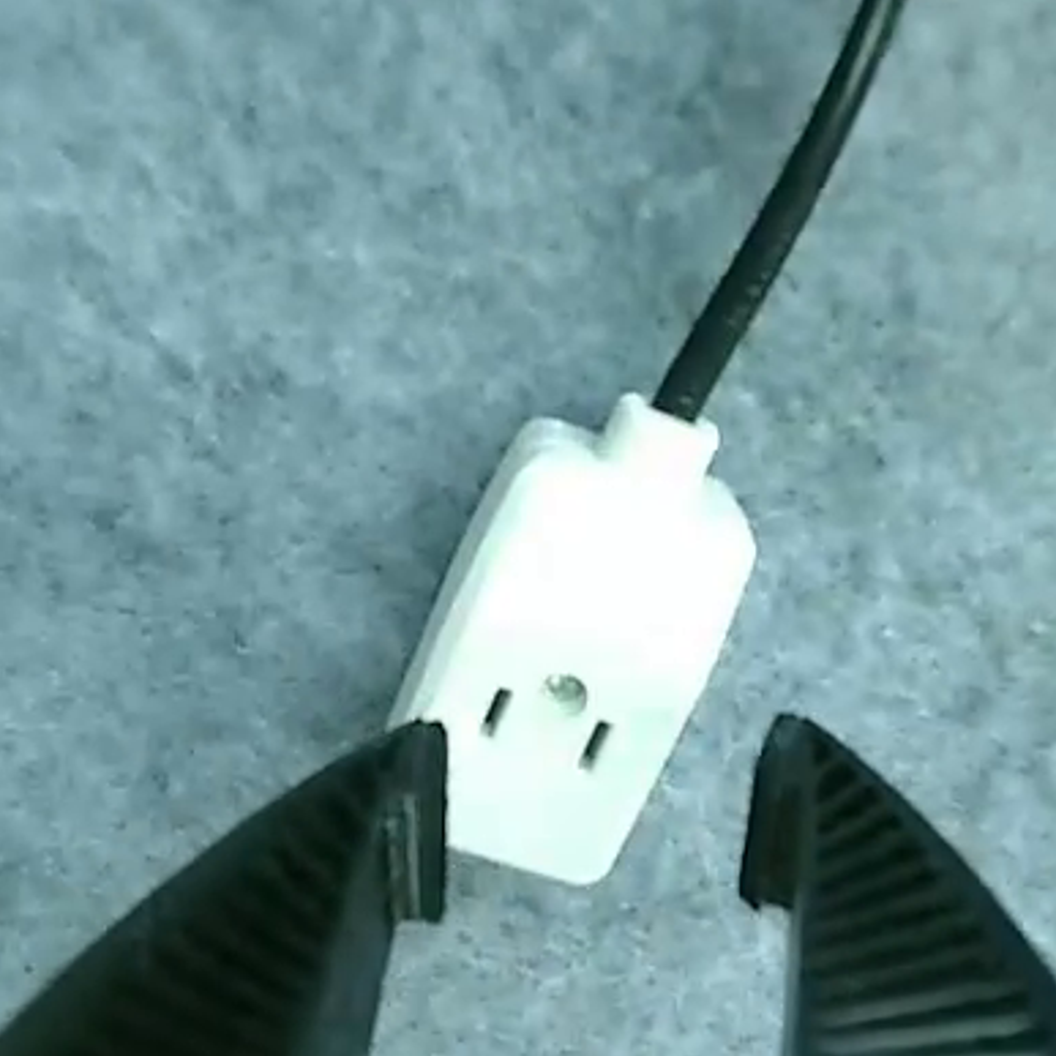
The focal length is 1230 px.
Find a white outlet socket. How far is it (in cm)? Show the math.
Location: (585, 601)
Edge pixels: (483, 859), (665, 412)
Span in the image = sqrt((665 - 483)**2 + (859 - 412)**2) = 483 px
Physical span ~ 5.6 cm
Depth = focal length * physical span / span in the image = 1230 * 5.6 / 483 = 14.3 cm
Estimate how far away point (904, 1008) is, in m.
0.09
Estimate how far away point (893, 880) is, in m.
0.10
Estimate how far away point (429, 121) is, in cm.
13.2
